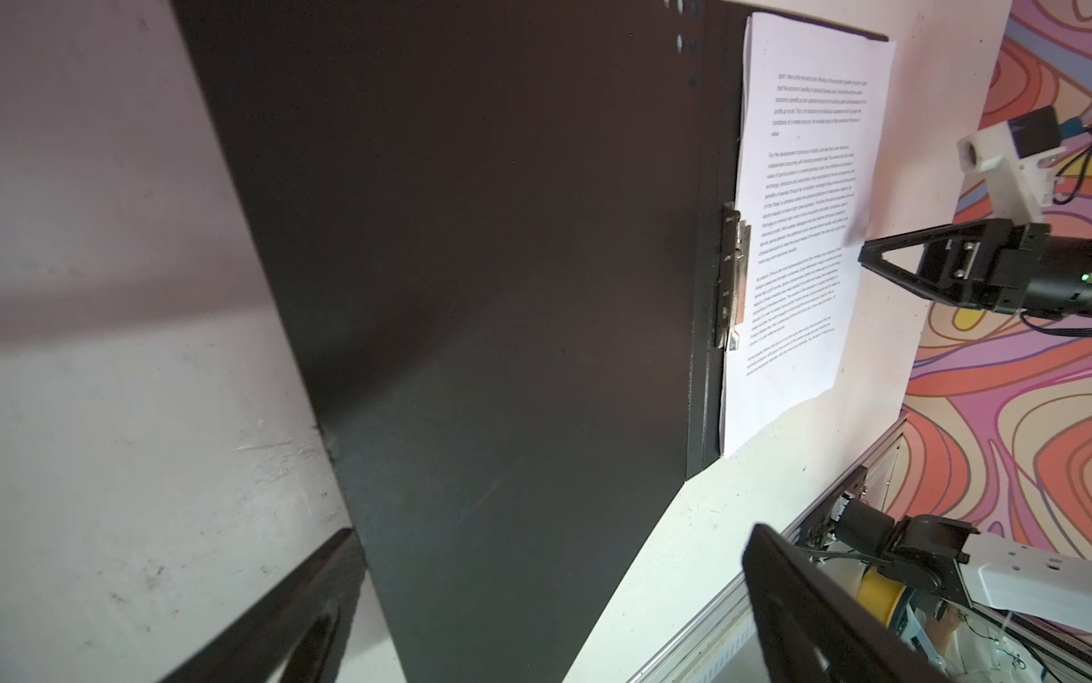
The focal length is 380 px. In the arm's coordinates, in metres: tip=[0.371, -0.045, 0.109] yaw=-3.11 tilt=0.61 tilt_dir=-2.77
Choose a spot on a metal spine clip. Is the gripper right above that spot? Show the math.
Metal spine clip: at (732, 279)
Spot straight below the gripper: (426, 406)
Offset right in the image: about 0.214 m
Offset up in the image: about 0.039 m
Image right, in the arm's axes = (cos(yaw), sin(yaw)) = (cos(-3.11), sin(-3.11)) = (-1.000, -0.032)
Image up, in the arm's axes = (-sin(yaw), cos(yaw)) = (0.032, -1.000)
Move = offset right * image right + offset up * image up = 0.214 * (-1.000, -0.032) + 0.039 * (0.032, -1.000) = (-0.213, -0.046) m
Goal = tip + move = (0.371, -0.045) + (-0.213, -0.046) = (0.158, -0.091) m
Distance to move = sqrt((-0.213)^2 + (-0.046)^2) = 0.218 m
Lined up (within 0.02 m)? 0.218 >= 0.02, so no
